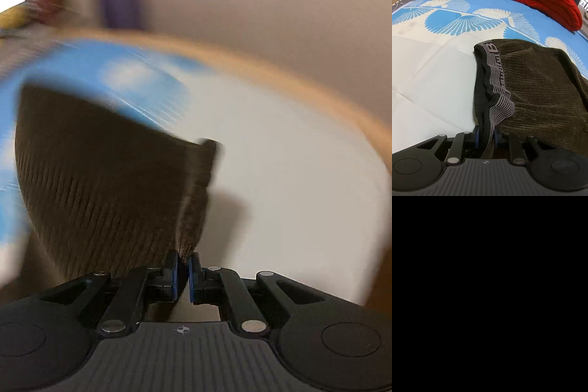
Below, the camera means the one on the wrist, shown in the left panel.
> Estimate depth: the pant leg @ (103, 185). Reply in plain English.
The scene depth at the pant leg @ (103, 185) is 0.155 meters.
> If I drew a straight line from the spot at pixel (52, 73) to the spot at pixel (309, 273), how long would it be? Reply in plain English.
Measured in 3D, the distance from the spot at pixel (52, 73) to the spot at pixel (309, 273) is 0.837 meters.
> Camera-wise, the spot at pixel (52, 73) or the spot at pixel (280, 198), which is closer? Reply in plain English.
Looking at the spot at pixel (52, 73) and the spot at pixel (280, 198), what sits nearer the lens is the spot at pixel (280, 198).
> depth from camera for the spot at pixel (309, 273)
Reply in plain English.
The distance between the camera and the spot at pixel (309, 273) comes out to 0.218 meters.
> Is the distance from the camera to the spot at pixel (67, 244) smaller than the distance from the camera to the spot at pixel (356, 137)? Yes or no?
yes
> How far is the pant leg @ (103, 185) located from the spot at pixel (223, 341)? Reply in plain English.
distance from the pant leg @ (103, 185) to the spot at pixel (223, 341) is roughly 0.133 meters
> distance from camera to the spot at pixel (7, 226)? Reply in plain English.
The spot at pixel (7, 226) lies at roughly 0.263 meters from the camera.
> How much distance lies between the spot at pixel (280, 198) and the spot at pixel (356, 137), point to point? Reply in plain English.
The actual distance between the spot at pixel (280, 198) and the spot at pixel (356, 137) is close to 0.217 meters.
